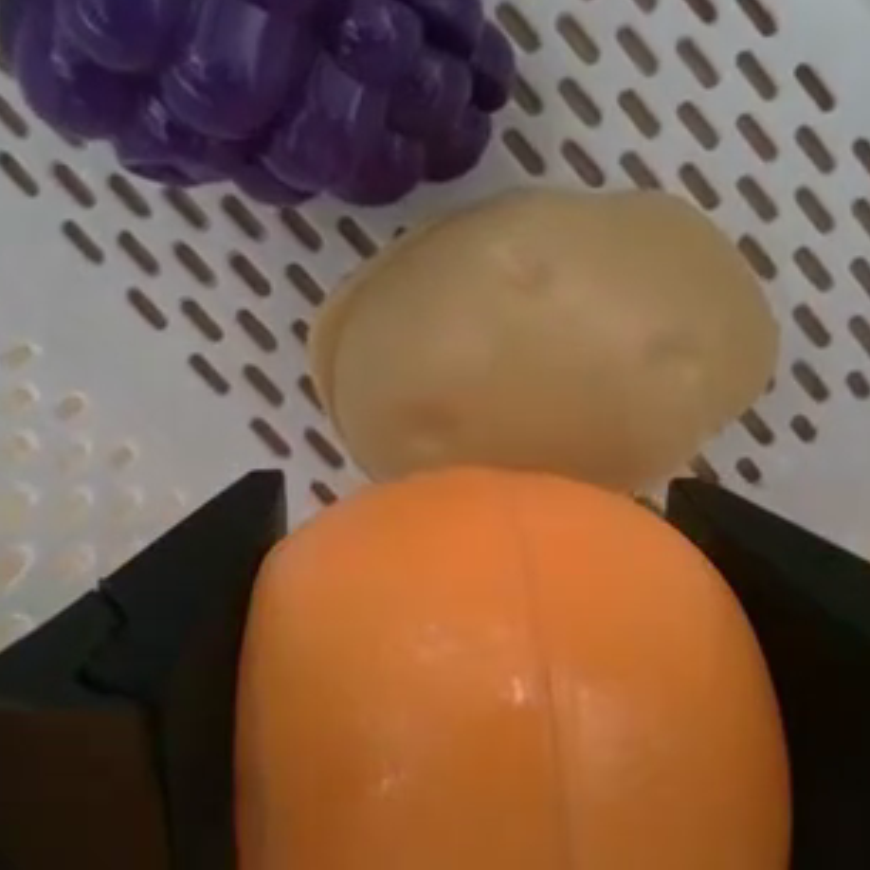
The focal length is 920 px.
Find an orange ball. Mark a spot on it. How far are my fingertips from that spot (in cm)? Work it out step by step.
Where the fingertips would meet: pixel (498, 529), depth ≈ 11.0 cm
Orange ball: pixel (510, 715), depth ≈ 7.1 cm
Ahead = object depth - fingertip depth = 7.1 - 11.0 = -3.9 cm
Right of the fingertips ≈ -0.3 cm
Down from the fingertips ≈ 0.8 cm
Straight-line distance = √(ahead² + right² + down²) = √((-3.9)² + (-0.3)² + 0.8²) = 4.0 cm
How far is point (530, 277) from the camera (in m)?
0.120
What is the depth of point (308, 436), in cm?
15.0
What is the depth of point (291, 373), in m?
0.148
